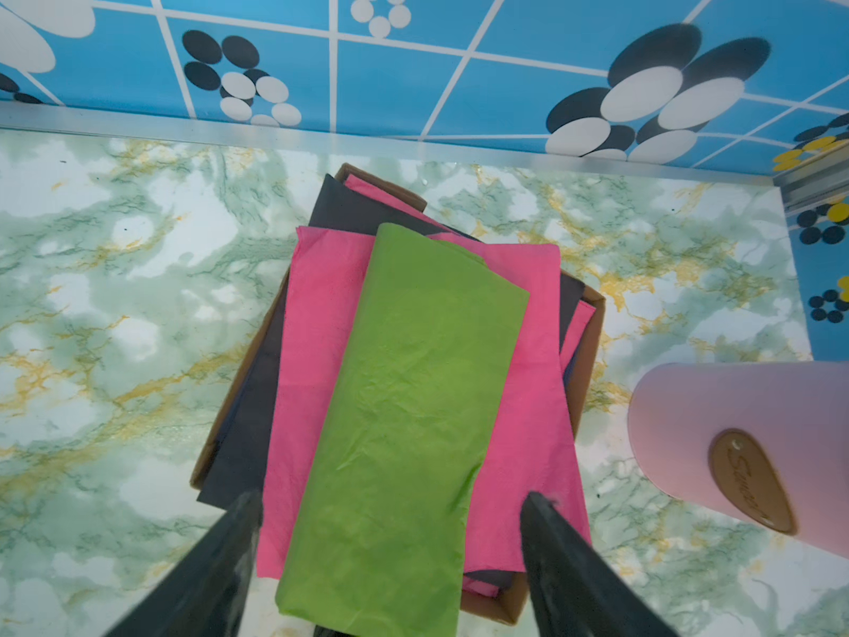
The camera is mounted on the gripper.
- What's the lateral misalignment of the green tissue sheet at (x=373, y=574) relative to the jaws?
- Left by 0.3 inches
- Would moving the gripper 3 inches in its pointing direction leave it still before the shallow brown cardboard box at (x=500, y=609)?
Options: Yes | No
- No
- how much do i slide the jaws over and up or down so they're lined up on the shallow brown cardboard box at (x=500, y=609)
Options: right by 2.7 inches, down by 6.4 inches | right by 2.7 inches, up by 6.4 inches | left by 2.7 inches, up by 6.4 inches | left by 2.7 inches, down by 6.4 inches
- right by 2.7 inches, down by 6.4 inches
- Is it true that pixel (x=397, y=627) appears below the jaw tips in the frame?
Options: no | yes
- yes
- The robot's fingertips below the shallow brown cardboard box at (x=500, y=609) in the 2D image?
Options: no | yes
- no
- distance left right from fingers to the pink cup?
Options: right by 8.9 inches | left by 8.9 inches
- right by 8.9 inches
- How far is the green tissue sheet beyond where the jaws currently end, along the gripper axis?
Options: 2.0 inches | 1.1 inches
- 2.0 inches
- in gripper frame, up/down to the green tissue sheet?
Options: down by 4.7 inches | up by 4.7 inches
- down by 4.7 inches
